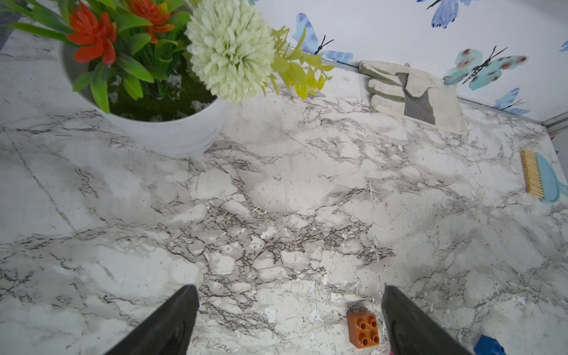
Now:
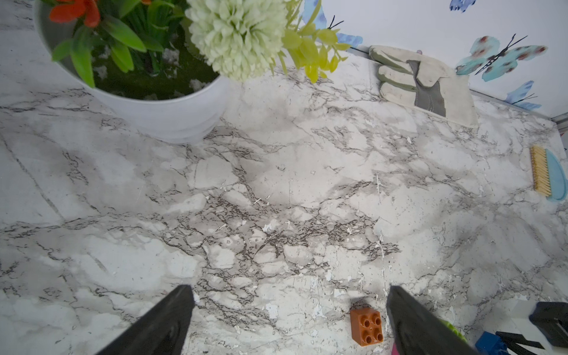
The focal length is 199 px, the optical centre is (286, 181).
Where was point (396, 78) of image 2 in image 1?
[385, 90]
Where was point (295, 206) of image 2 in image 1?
[292, 213]
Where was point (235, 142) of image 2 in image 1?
[234, 155]
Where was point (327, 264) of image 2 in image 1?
[323, 269]
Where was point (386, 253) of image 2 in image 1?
[381, 257]
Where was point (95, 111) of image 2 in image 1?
[104, 130]
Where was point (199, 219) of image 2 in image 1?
[200, 228]
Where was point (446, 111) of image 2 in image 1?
[436, 119]
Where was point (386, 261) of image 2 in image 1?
[381, 265]
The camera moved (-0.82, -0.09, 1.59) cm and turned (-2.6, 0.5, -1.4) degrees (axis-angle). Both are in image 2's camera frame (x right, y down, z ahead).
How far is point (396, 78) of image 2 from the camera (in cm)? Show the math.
Match in image 1: (385, 90)
Lens distortion: small, but non-square pixels can throw off triangulation
Depth by eye ~ 37.6 cm
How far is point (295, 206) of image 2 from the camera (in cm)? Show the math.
Match in image 1: (292, 213)
Lens distortion: small
Without the rotation = (292, 213) rotated by (2.6, -0.5, 1.4) degrees = (290, 204)
Disparity in x = 290 - 295 = -5 px, too small to triangulate
Depth by eye ~ 27.5 cm
